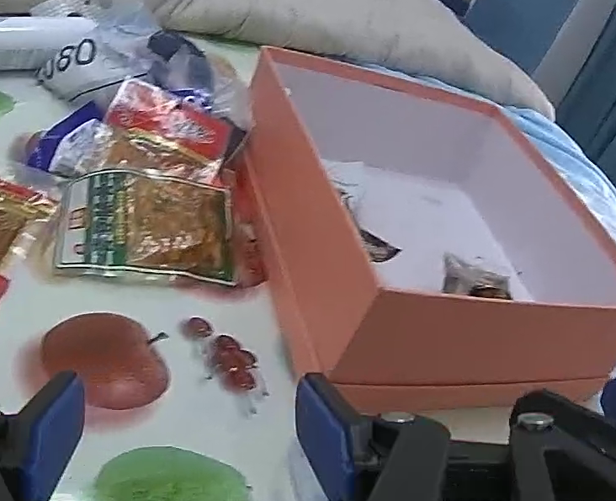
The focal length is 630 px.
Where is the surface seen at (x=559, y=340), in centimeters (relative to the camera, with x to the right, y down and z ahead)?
(19.4, 6.7, 45.2)

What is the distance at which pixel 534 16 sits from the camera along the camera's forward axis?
70.40 inches

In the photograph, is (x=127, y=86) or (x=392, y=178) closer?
(x=127, y=86)

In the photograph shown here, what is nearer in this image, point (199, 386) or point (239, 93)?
point (199, 386)

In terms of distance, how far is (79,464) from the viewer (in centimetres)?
32.4

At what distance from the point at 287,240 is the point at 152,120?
165 mm

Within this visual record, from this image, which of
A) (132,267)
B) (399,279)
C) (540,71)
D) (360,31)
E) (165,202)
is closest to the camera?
(132,267)

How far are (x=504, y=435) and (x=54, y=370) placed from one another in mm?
345

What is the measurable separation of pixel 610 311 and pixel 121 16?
0.600 metres

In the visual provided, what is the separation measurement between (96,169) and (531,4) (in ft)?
5.628

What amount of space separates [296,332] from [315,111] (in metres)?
0.288

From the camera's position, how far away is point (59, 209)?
1.566ft

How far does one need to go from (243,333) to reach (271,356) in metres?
0.027

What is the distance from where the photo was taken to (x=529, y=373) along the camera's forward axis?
47.2 centimetres

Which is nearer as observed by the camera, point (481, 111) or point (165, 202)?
point (165, 202)

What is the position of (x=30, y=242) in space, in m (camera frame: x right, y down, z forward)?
(-0.208, -0.006, 0.443)

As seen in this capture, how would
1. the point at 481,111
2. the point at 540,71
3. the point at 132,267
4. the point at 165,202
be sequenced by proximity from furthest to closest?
the point at 540,71 → the point at 481,111 → the point at 165,202 → the point at 132,267

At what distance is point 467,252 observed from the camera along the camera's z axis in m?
0.664

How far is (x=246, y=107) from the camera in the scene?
0.591 metres

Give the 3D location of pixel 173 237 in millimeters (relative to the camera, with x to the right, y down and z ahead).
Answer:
(-103, -10, 479)

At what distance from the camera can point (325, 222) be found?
0.431 metres

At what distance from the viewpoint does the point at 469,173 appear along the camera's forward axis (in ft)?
2.475

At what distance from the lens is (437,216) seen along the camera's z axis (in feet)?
2.286
